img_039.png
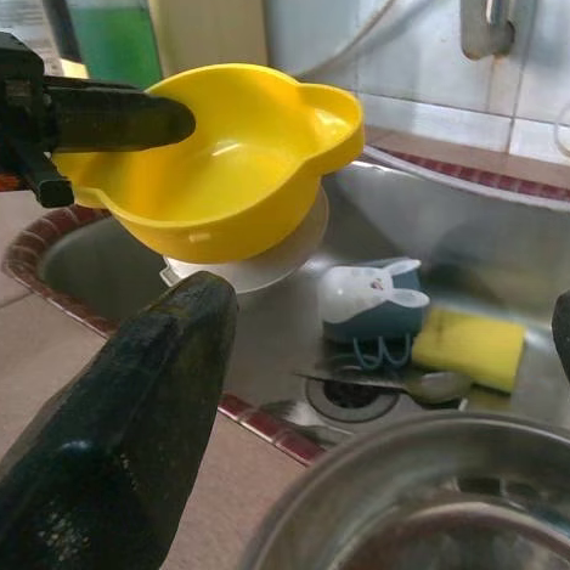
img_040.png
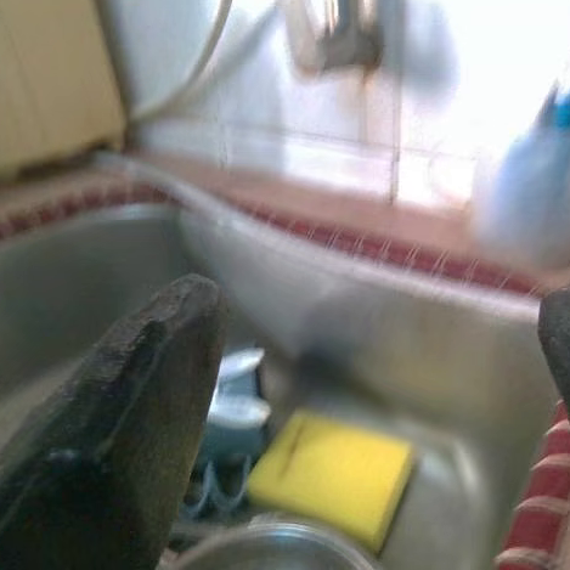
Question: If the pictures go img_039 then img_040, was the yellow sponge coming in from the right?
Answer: Yes

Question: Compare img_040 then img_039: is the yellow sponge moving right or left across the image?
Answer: Right

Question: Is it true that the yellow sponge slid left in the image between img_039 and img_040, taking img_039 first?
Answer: Yes

